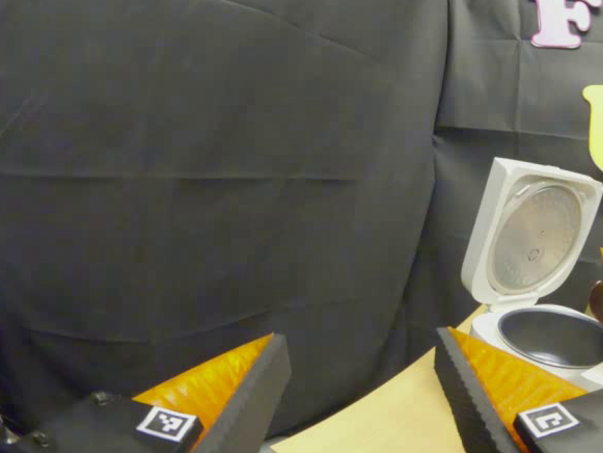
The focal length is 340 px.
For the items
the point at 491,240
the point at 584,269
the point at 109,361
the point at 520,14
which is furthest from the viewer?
the point at 520,14

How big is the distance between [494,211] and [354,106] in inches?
22.89

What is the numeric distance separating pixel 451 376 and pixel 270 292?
0.733 m

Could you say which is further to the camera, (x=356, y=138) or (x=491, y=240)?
(x=356, y=138)

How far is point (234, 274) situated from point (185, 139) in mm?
350

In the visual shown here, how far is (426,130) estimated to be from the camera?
1084 mm

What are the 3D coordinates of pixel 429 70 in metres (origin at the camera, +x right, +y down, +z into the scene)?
(0.462, -0.661, 1.040)

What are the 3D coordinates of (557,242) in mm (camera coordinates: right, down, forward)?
(449, 47, 460)

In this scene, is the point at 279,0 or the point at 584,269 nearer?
the point at 279,0

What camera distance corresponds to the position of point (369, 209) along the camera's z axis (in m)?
0.986

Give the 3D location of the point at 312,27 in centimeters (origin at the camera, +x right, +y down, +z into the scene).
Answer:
(0.8, -56.5, 69.8)

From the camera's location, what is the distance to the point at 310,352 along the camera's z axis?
0.949 meters

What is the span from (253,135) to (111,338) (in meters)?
0.587

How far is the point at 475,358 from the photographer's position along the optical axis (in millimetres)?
110

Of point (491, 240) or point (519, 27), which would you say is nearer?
point (491, 240)

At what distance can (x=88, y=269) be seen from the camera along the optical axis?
20.97 inches

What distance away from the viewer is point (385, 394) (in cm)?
48.6

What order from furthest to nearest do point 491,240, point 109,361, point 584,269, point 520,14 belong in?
1. point 520,14
2. point 584,269
3. point 109,361
4. point 491,240

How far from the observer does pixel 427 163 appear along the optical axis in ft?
3.663

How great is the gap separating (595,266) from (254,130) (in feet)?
3.436

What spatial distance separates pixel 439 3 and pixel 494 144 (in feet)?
2.583

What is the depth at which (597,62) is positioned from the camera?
2.038 feet

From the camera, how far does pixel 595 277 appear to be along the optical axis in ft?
2.284
